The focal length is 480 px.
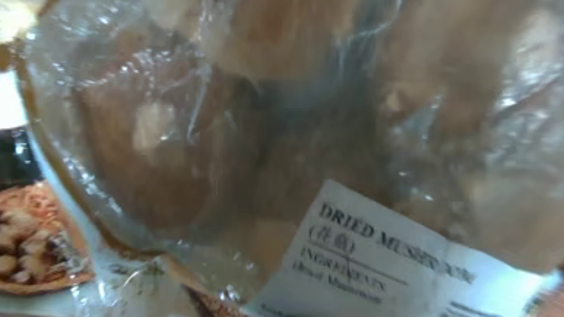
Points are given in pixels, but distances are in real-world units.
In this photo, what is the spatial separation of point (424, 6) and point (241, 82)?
4.0 cm

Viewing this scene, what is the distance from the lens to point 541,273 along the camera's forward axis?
0.083 metres

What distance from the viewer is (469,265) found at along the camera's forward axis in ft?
0.269

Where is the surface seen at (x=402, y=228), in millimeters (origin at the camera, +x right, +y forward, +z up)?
(21, 81, -12)

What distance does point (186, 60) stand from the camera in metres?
0.101

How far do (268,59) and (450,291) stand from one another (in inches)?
2.29

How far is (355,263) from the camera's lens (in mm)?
84

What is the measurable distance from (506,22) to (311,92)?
0.139ft

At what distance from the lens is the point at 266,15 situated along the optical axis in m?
0.100

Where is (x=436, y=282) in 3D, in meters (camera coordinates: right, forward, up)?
(0.028, 0.084, -0.022)

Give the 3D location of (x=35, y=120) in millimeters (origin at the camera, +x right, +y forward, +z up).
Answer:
(-46, 90, 7)

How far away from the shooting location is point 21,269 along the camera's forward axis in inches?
3.82

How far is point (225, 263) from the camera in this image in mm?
89

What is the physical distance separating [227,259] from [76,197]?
1.21 inches

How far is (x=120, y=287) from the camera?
0.316 feet

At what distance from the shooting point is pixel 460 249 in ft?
0.267
